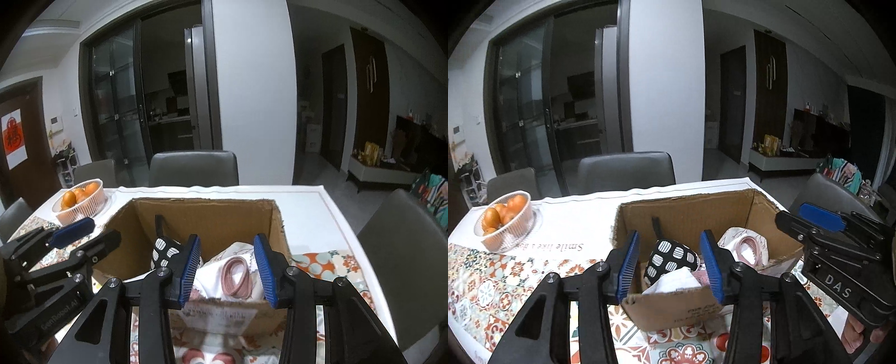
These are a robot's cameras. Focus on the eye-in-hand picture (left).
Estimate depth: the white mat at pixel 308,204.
46.5 cm.
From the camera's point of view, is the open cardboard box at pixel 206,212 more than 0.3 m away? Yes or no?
No.
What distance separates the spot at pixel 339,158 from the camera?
227.2 cm.
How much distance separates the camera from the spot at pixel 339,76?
176.8 cm.
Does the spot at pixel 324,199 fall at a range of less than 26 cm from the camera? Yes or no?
No.
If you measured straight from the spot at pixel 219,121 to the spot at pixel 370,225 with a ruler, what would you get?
118.8 cm.
